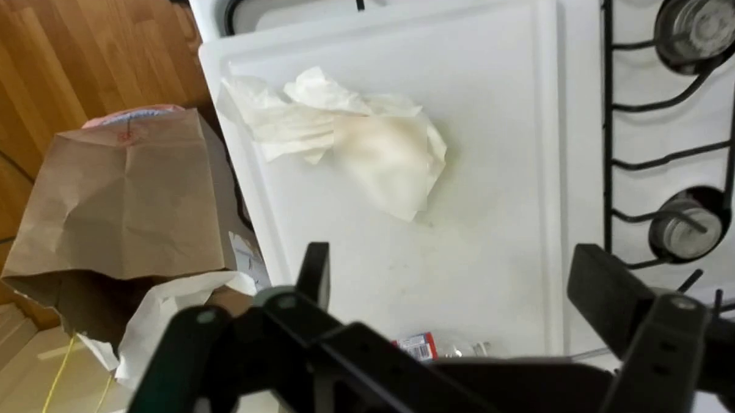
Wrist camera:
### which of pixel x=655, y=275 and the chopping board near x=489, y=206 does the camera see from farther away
pixel x=655, y=275

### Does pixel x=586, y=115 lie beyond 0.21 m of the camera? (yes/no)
Yes.

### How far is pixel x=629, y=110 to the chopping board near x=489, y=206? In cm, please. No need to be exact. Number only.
17

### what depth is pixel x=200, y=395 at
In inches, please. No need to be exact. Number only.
3

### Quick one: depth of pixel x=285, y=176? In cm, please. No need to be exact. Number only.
39

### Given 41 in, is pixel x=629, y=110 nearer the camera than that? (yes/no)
Yes.

